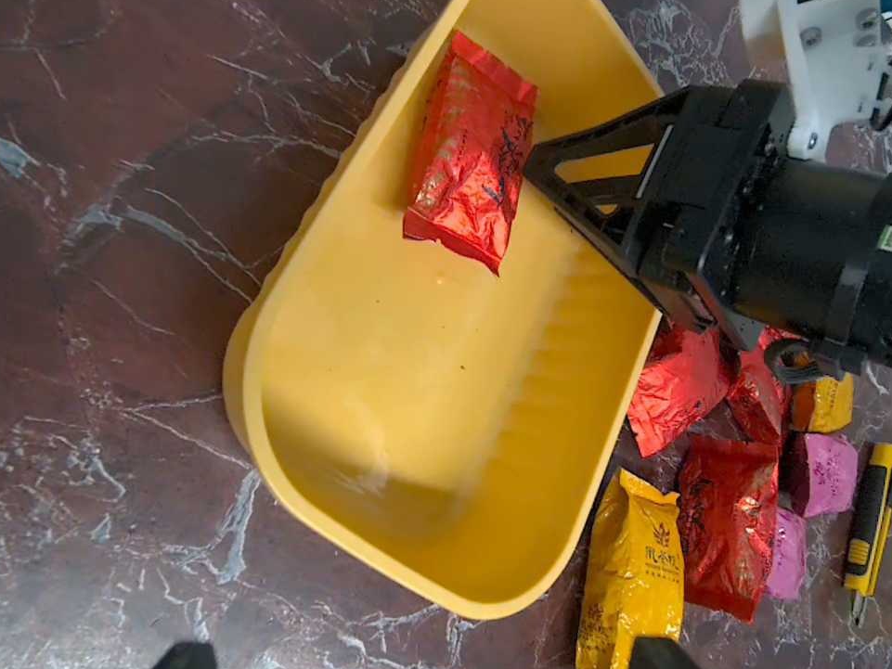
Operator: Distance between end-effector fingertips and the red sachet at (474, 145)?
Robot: 22.0 cm
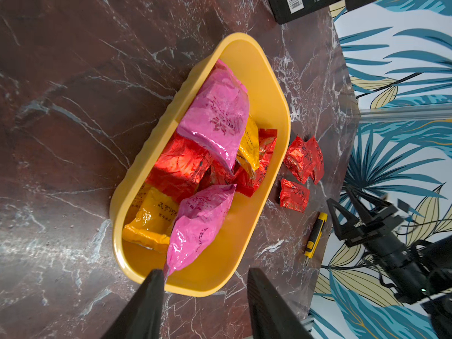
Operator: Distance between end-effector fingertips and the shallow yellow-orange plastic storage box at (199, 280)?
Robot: 12.9 cm
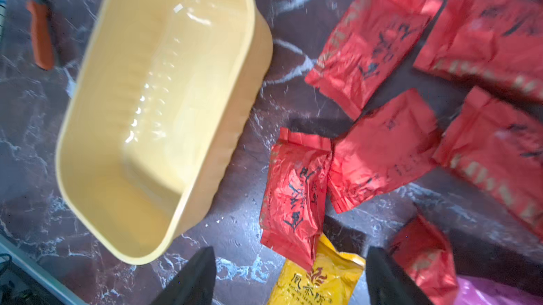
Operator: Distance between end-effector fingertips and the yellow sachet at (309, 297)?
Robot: 10.9 cm
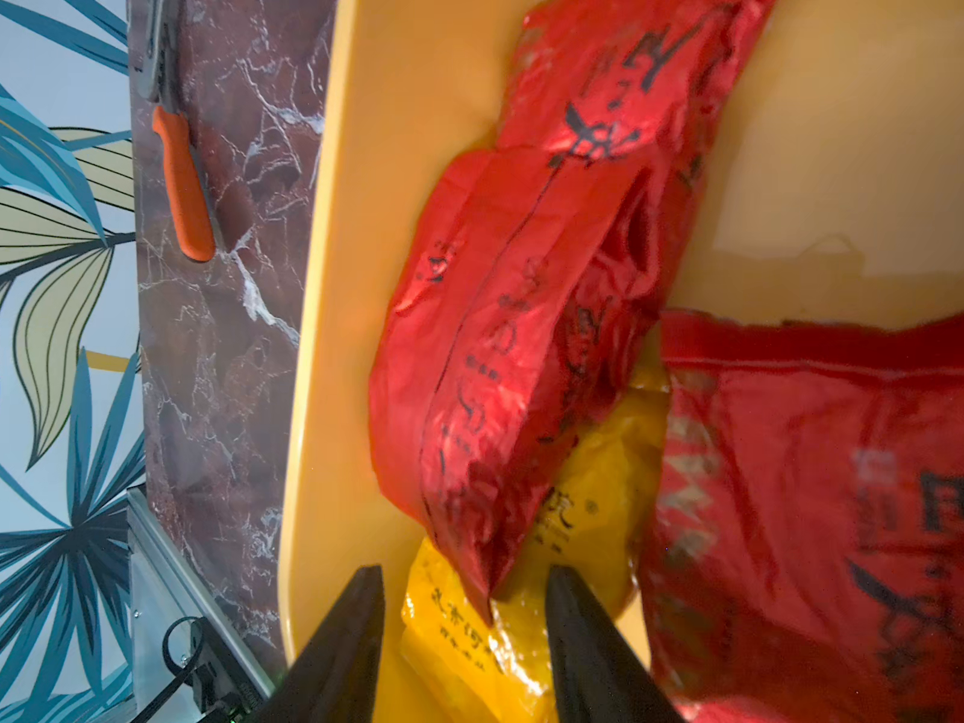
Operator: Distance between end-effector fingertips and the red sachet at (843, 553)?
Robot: 7.2 cm
